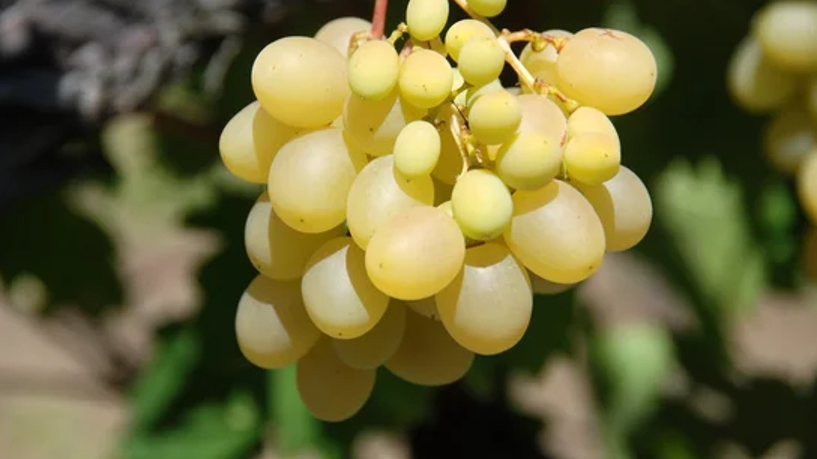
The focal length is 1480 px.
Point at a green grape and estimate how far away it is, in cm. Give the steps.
Position in the image: (487, 300)
Endpoints: (478, 353), (497, 243)
Span in pixels = sqrt((497 - 478)^2 + (353 - 243)^2) = 112 px
Real span: about 2.3 cm
Depth = focal length * real span / span in pixels = 1480 * 2.3 / 112 = 30.4 cm
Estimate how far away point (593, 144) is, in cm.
29.7
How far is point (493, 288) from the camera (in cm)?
30.4
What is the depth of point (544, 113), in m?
0.301
